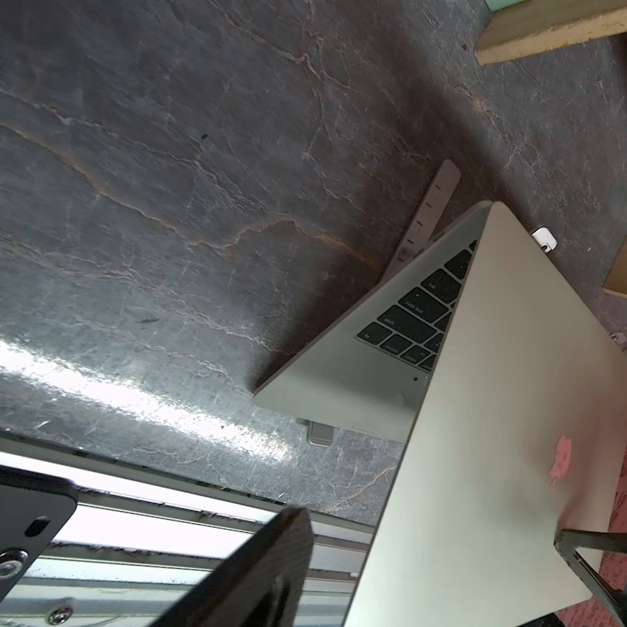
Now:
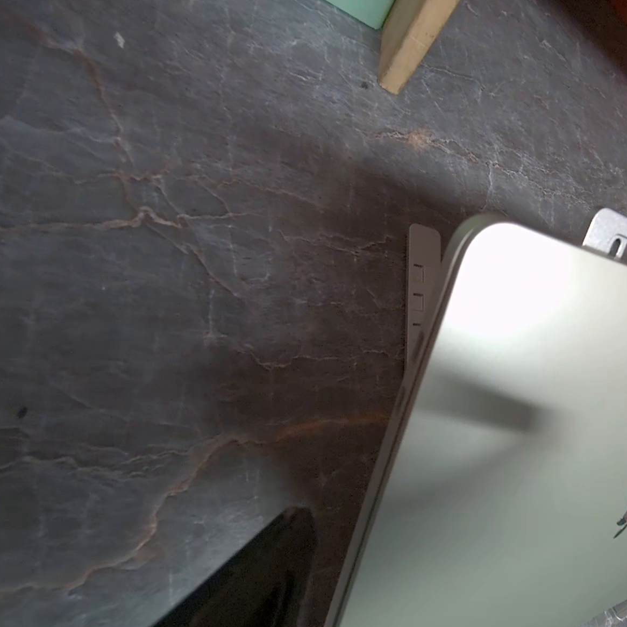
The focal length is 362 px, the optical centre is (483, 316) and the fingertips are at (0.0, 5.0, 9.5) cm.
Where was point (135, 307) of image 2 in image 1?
[277, 112]
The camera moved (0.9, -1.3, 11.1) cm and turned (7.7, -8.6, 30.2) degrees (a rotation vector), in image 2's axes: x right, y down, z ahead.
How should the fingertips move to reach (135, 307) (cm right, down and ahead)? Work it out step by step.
In image 1: (277, 112)
Lens distortion: small
Corrected for the turn = (277, 112) rotated by (-7.7, 8.6, -30.2) degrees = (296, 283)
Parallax in x = 296 - 135 = 161 px
Pixels from centre = 296 - 483 = -187 px
Depth = (focal length × move right - pixels from centre × move ahead) / parallax = (362 × 0.9 - (-187) × 11.1) / 161 = (325.8 - (-2075.7)) / 161 = 2401.5 / 161 = 14.9 cm
Right of the camera = (x - centre x) × depth / focal length = (135 - 483) × 14.9 / 362 = -14.3 cm
Down from the camera = (y - centre y) × depth / focal length = (307 - 316) × 14.9 / 362 = -0.4 cm
From the fingertips = (right, down, depth) - fingertips = (-14.3, -0.4, 14.9) - (0.0, 5.0, 9.5) = (-14.3, -5.4, 5.4) cm
Is that point where the fingertips would close? no
